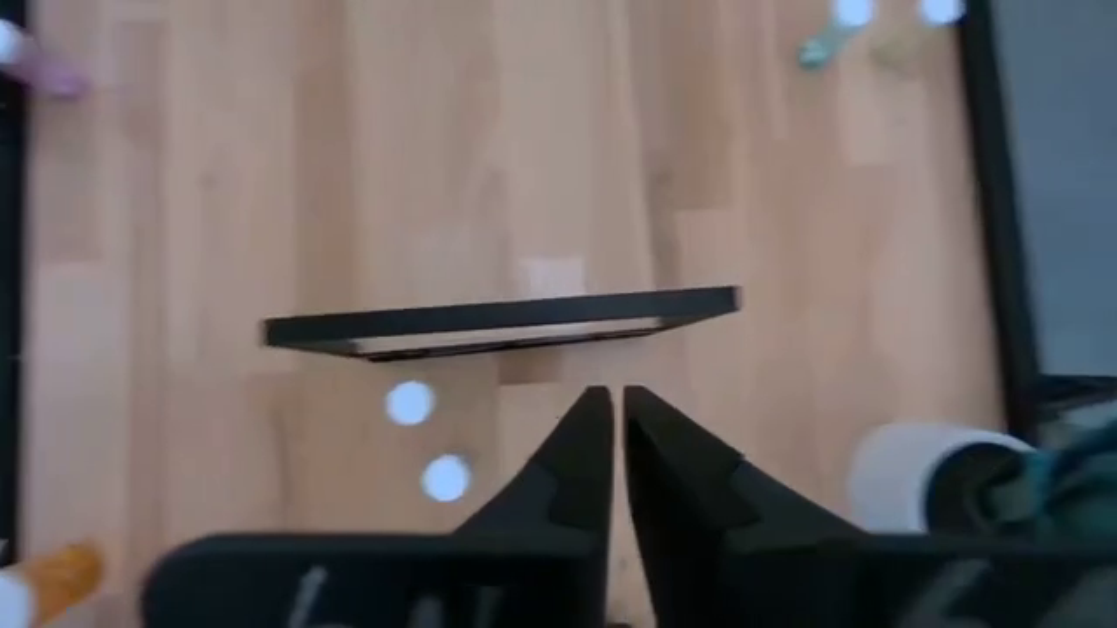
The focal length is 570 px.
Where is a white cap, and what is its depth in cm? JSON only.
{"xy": [447, 473], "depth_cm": 34.1}
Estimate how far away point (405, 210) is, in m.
0.370
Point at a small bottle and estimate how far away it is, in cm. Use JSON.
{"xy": [53, 581], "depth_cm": 34.7}
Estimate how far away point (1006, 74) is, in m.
0.438
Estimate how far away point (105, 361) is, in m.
0.395
